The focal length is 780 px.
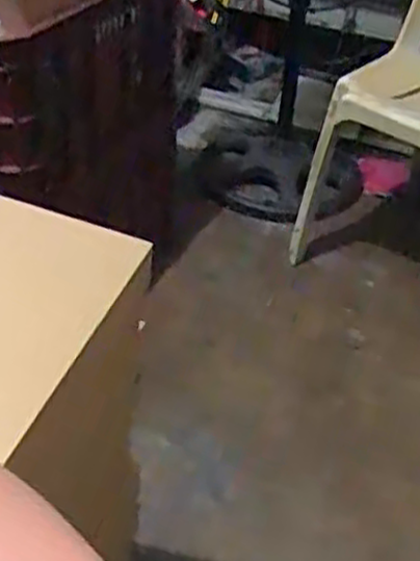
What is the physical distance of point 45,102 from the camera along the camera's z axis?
107.7 cm

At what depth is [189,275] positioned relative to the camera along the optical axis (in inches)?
64.64

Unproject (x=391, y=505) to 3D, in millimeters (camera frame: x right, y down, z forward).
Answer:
(299, 370, 1259)

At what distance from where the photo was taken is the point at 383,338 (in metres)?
1.53

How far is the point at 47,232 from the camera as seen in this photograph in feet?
3.61

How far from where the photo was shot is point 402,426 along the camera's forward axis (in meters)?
1.41

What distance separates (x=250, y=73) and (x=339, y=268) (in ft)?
2.46

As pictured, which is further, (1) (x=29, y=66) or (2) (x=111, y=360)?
(2) (x=111, y=360)

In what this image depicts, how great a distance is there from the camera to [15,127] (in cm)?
110.7

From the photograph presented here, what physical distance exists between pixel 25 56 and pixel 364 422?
84.4 centimetres

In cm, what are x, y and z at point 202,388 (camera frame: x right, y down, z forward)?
(-1.3, 19.9, 143.6)

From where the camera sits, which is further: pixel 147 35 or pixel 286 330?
pixel 286 330

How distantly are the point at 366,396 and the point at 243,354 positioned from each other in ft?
0.83

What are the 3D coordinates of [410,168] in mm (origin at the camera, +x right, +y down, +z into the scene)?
(485, -272, 1844)

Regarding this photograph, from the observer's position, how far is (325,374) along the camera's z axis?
4.869 ft

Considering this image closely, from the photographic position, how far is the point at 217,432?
1.36 metres

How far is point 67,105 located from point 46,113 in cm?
3.2

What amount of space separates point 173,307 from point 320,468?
1.530 feet

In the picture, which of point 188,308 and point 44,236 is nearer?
point 44,236

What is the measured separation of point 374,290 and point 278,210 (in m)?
0.36

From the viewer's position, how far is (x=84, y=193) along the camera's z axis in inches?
44.95

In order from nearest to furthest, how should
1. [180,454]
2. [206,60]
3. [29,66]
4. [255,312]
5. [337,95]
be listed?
[29,66], [180,454], [337,95], [255,312], [206,60]

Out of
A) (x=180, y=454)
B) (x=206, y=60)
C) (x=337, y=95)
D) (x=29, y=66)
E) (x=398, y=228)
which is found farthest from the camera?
(x=206, y=60)
